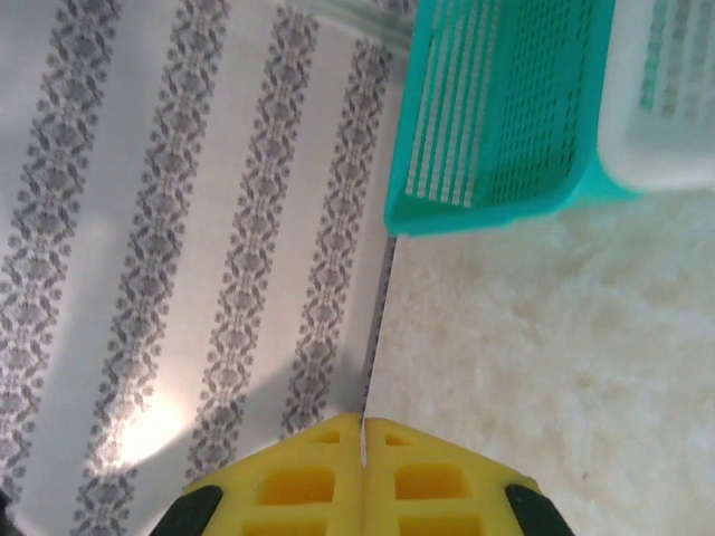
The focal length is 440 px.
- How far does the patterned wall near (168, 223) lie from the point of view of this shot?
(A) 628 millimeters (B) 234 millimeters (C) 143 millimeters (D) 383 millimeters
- A
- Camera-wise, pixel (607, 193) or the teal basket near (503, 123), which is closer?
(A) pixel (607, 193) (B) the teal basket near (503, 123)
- A
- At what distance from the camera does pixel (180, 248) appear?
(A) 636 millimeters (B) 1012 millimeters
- A
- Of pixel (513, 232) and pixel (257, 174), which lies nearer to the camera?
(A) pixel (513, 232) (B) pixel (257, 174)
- A
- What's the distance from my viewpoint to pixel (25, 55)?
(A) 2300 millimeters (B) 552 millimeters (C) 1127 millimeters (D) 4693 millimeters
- B
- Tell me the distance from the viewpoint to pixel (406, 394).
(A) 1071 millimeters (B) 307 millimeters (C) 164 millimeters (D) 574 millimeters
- D
